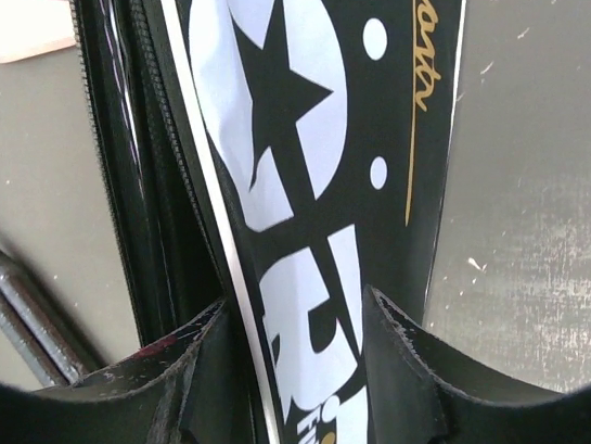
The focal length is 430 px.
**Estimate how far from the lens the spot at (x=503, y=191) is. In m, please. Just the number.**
0.258

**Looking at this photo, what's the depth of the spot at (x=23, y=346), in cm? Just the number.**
39.7

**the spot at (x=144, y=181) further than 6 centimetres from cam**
Yes

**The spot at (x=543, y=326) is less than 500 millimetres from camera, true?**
Yes

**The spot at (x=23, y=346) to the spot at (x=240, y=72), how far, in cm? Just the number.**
39.6

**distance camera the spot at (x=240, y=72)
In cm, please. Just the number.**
12.2

